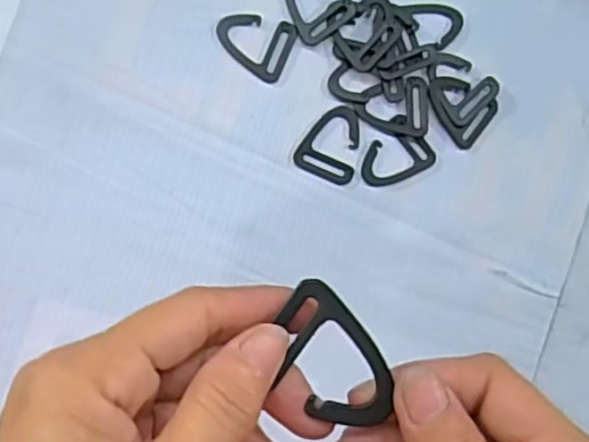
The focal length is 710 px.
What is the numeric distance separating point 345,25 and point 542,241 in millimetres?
177

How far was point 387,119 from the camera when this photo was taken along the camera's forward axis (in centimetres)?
42.0

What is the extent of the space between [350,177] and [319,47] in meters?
0.078

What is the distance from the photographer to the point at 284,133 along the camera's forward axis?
41.3 cm

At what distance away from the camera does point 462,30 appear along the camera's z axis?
0.428 m

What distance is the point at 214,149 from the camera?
0.408 metres

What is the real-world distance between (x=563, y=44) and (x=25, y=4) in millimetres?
319

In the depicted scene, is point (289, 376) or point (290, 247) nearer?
point (289, 376)

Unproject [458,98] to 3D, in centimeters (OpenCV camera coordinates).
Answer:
(9.8, -7.3, 42.4)

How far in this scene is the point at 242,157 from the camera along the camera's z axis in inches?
16.14

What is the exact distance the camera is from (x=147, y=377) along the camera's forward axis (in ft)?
0.626

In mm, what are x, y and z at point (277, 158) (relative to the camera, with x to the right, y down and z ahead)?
(-10, -36, 413)

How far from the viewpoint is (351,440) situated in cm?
21.5

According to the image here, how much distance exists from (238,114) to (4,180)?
0.440ft

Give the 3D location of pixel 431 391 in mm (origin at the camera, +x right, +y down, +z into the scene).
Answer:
(39, 48, 202)

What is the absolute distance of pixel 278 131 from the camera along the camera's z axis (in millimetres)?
413

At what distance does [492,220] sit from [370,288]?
0.085 meters

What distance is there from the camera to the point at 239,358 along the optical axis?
19.5 cm

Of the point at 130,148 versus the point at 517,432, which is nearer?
the point at 517,432

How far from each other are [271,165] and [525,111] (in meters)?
0.160
